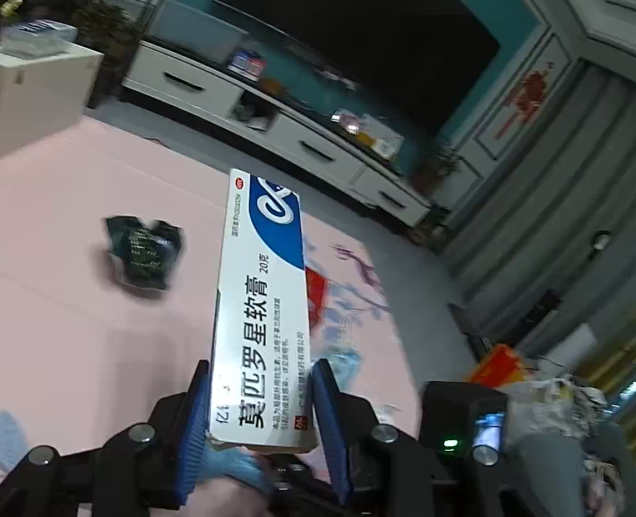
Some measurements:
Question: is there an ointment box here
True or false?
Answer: True.

